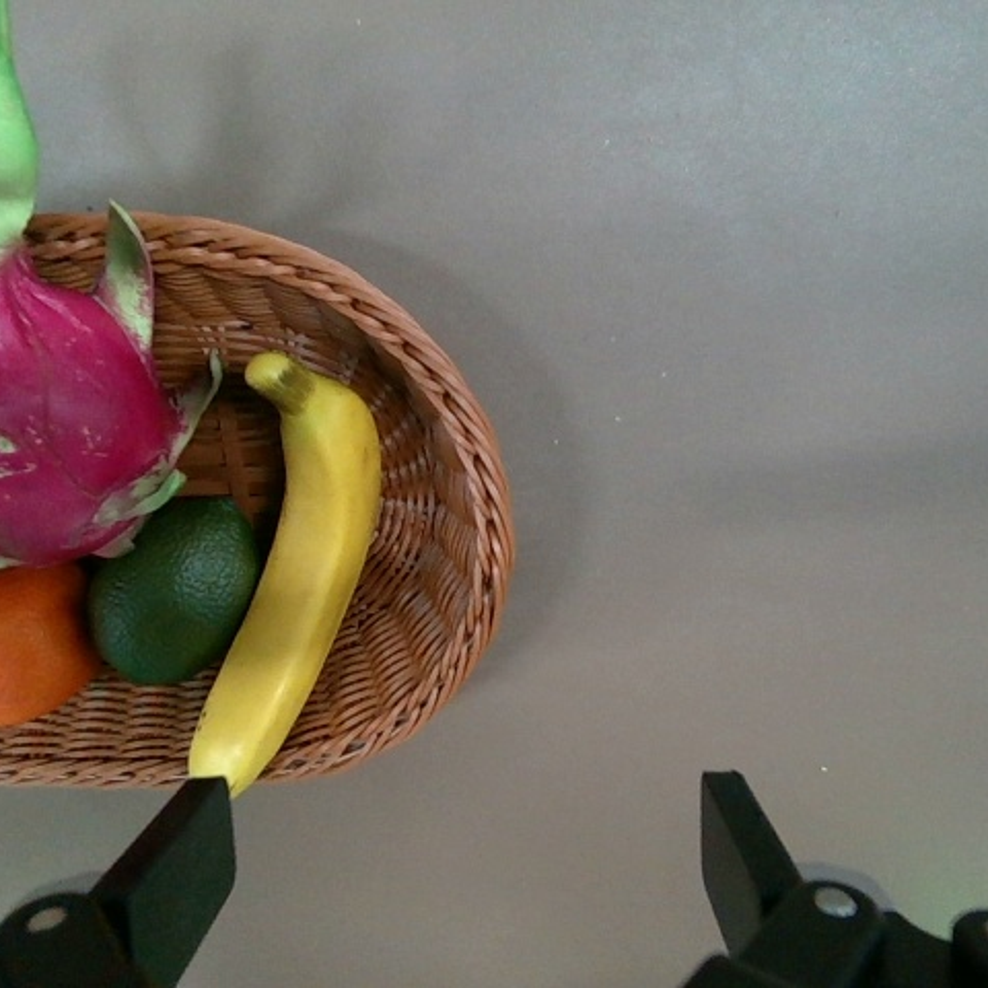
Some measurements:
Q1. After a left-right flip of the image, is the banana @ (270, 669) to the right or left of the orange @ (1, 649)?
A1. left

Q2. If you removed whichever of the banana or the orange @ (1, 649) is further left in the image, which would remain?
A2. the banana

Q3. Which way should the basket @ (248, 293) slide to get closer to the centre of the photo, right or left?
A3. right

